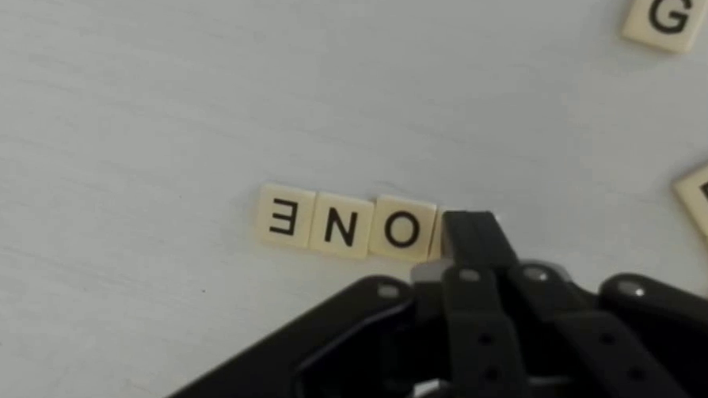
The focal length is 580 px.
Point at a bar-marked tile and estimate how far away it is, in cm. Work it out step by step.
Pixel: (285, 203)
Edges: (279, 243), (289, 187)
Size in the image = sqrt((289 - 279)**2 + (243 - 187)**2) = 57 px
True size ~ 1.9 cm
Depth = focal length * true size / size in the image = 580 * 1.9 / 57 = 19.3 cm
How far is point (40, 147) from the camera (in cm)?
19.9
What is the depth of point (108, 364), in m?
0.21
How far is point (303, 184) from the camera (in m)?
0.19
